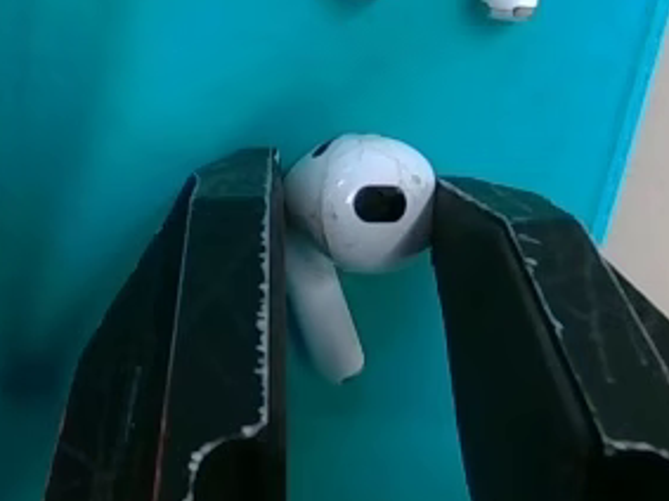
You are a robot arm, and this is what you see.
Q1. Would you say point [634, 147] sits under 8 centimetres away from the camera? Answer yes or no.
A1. No.

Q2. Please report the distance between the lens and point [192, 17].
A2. 9.7 centimetres or so.

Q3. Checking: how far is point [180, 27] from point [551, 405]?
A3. My estimate is 5.5 centimetres.

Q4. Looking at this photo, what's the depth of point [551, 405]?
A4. Point [551, 405] sits about 6.8 centimetres away.

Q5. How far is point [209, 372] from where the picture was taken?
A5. It's about 6.4 centimetres away.

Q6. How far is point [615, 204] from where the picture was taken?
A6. Somewhere near 11.6 centimetres.

